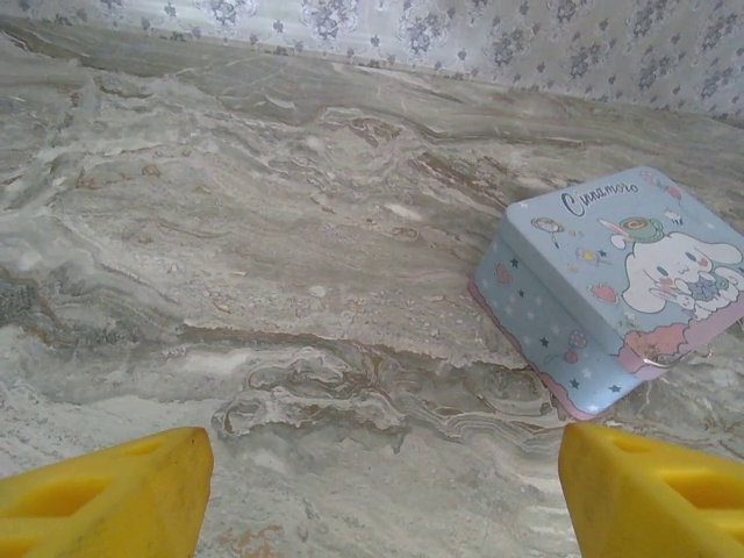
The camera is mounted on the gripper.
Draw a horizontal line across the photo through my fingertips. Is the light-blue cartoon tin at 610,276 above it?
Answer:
Yes.
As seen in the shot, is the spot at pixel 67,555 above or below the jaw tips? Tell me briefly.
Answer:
In the shot, the spot at pixel 67,555 is below the jaw tips.
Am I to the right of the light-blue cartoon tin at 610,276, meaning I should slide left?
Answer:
no
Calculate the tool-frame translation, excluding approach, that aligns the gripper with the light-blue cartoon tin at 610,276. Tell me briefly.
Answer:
Move the gripper 0.133m to the right and 0.040m down.
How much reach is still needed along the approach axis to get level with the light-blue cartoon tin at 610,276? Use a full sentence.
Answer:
The along-axis distance from the fingertips to the light-blue cartoon tin at 610,276 works out to 0.167m.
